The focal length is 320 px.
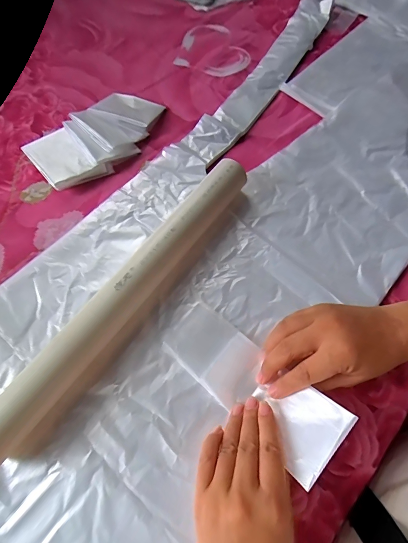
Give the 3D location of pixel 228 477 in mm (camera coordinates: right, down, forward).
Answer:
(18, 149, 230)

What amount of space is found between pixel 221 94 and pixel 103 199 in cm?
23.0

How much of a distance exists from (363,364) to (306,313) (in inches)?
2.31

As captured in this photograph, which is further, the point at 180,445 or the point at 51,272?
the point at 51,272

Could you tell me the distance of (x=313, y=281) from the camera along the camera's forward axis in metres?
0.335

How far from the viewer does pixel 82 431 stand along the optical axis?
0.278 m

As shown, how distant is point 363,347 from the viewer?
0.250 m

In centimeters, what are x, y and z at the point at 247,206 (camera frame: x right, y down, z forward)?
(5.1, -7.7, 37.3)

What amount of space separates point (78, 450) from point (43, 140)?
13.89 inches

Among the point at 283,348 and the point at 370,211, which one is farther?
the point at 370,211

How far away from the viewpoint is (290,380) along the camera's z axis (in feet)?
0.874

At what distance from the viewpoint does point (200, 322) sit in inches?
12.36

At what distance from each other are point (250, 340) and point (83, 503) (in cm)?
19.3

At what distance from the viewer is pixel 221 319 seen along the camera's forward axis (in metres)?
0.318

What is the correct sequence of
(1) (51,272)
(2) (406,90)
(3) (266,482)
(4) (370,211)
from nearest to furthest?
(3) (266,482), (1) (51,272), (4) (370,211), (2) (406,90)

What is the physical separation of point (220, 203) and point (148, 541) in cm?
30.7

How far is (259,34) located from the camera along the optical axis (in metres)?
0.500

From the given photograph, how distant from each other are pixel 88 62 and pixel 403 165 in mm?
466

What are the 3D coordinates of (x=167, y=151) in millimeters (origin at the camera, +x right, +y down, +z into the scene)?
(-45, -150, 398)

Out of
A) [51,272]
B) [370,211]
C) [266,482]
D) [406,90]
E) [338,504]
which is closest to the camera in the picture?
[266,482]

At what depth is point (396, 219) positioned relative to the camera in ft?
1.200

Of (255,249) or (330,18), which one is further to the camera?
(330,18)

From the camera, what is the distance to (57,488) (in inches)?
10.32
